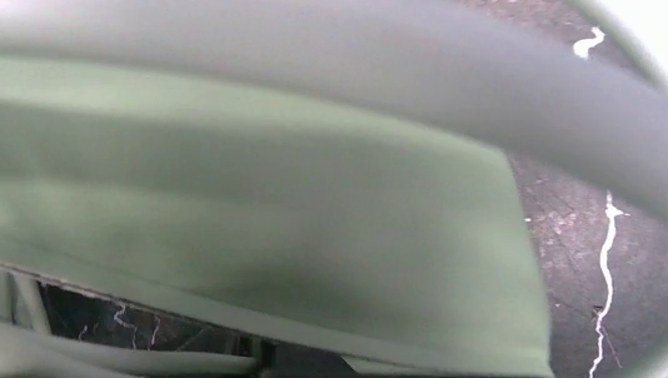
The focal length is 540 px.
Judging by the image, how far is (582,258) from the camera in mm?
146

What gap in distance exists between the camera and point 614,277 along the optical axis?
146 millimetres

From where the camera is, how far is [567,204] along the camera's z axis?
0.14m

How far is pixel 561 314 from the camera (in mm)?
149

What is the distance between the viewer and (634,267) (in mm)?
145

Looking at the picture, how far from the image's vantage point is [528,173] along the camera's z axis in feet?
0.47

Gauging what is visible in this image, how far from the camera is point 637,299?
14.7 centimetres

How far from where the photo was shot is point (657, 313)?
14.8cm
